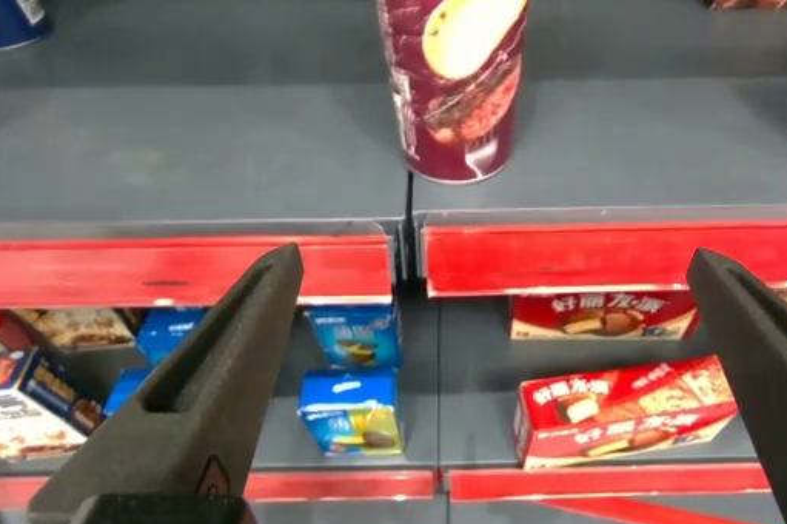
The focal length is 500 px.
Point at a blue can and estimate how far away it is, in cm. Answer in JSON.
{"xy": [5, 31], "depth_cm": 39.3}
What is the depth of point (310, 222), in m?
0.275
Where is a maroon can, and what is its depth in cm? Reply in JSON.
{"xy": [453, 39], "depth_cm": 22.6}
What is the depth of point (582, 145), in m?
0.308
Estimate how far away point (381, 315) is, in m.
0.570
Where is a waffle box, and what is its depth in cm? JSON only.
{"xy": [616, 413], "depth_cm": 51.5}
